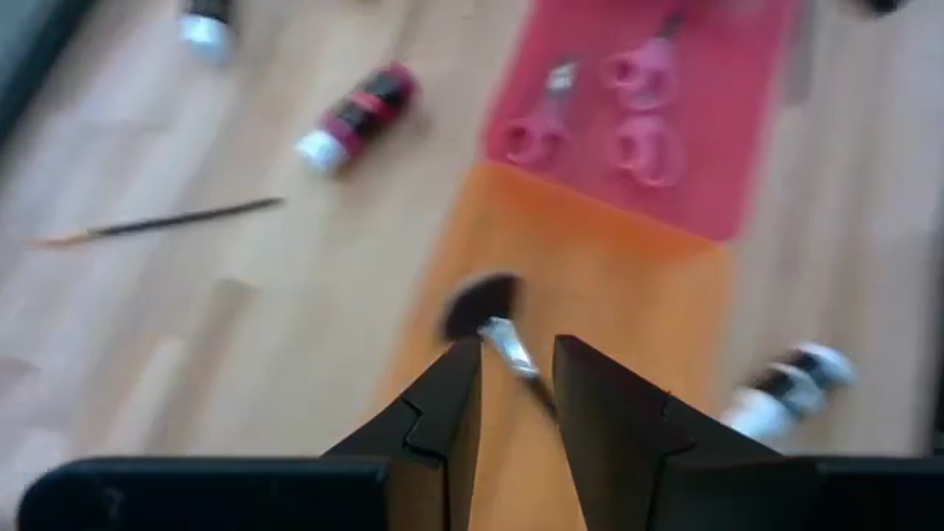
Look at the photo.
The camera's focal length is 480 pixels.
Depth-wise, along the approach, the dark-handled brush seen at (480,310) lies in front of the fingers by 0.218 m.
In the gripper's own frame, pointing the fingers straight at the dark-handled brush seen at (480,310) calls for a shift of 0.008 m to the left and 0.090 m down.
